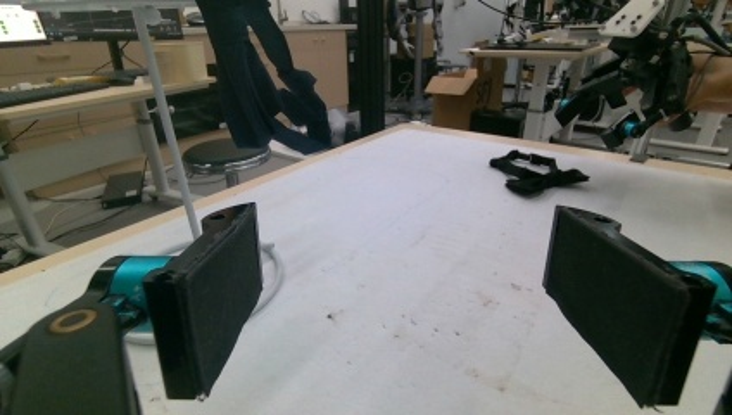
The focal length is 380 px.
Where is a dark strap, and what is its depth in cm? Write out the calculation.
Position in the image: (527, 184)
Edges: (496, 168), (576, 183)
Apparent size = sqrt((576 - 496)**2 + (183 - 168)**2) = 81 px
Real size ~ 10.2 cm
Distance from the camera = focal length * real size / apparent size = 380 * 10.2 / 81 = 47.9 cm
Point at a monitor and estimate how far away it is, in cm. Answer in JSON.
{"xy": [21, 26], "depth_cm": 129.7}
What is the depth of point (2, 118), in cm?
100.5
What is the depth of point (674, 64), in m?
0.382
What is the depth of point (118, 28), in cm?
156.9
